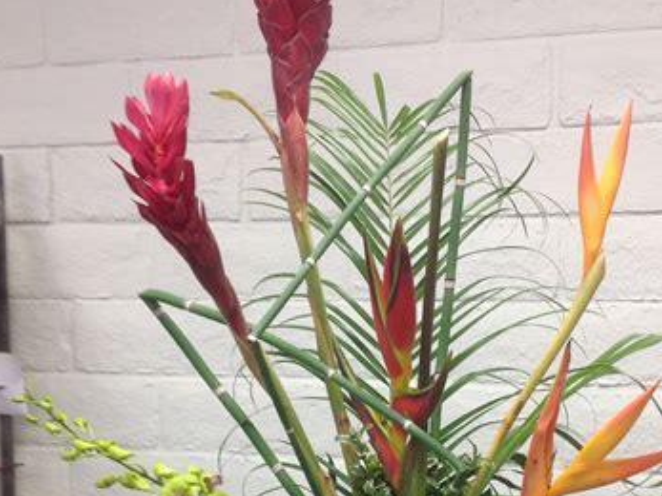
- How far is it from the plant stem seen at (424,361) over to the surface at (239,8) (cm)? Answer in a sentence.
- Going straight from the plant stem seen at (424,361) to the surface at (239,8) covers 103 cm.
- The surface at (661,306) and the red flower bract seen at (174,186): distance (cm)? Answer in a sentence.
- The actual distance between the surface at (661,306) and the red flower bract seen at (174,186) is close to 98 cm.
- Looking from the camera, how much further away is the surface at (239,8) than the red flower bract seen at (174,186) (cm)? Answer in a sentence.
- Relative to the red flower bract seen at (174,186), the surface at (239,8) is further back by 93 cm.
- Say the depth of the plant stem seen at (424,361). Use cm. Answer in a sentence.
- The z-distance from the camera to the plant stem seen at (424,361) is 169 cm.
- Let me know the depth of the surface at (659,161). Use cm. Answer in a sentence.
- Seen from the camera, the surface at (659,161) lies at a depth of 234 cm.
